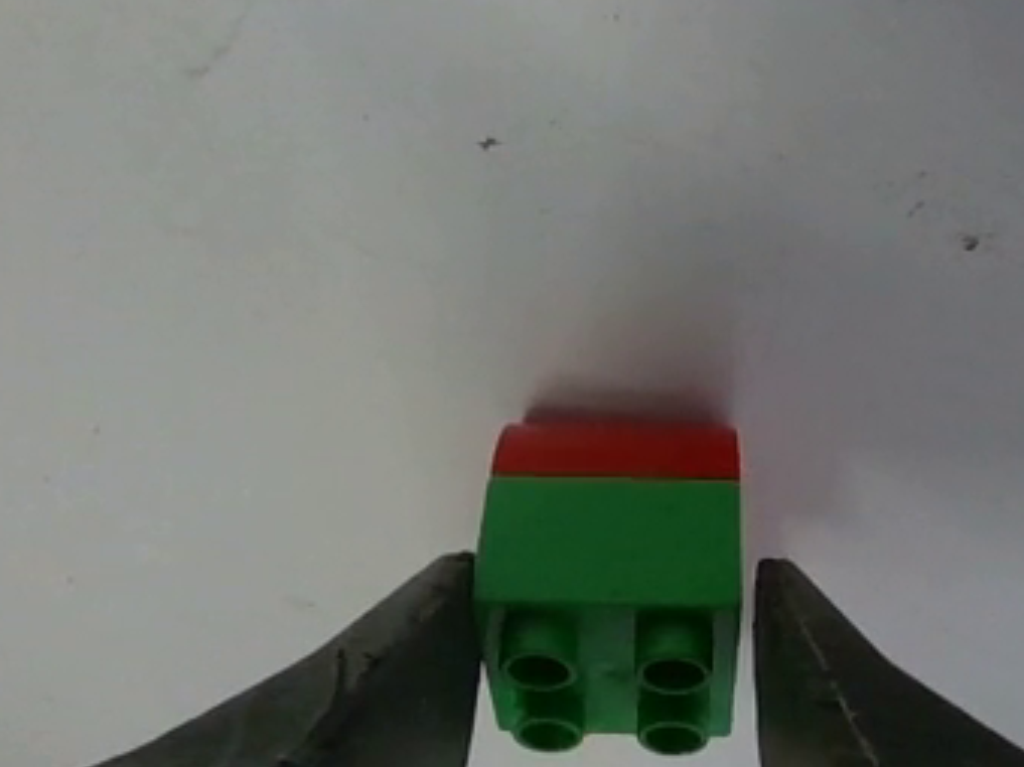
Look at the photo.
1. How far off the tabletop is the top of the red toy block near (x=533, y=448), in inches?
0.7 inches
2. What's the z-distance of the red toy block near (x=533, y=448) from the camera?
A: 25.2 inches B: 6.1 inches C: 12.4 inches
B: 6.1 inches
